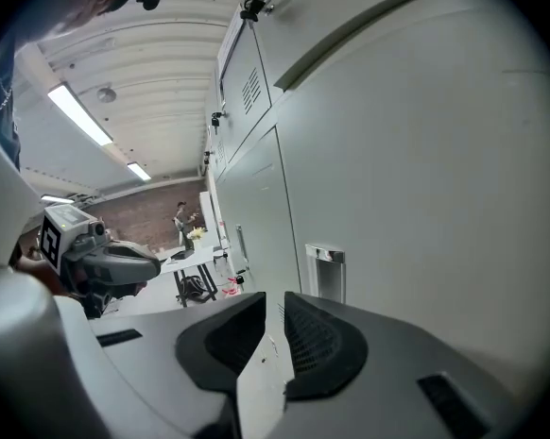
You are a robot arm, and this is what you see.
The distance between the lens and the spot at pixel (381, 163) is 0.078 m.
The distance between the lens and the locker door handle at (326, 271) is 0.140 m.
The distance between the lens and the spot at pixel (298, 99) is 0.124 m.
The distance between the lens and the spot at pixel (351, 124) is 0.088 m.
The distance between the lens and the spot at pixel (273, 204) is 0.216 m.
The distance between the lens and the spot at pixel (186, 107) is 1.641 m.
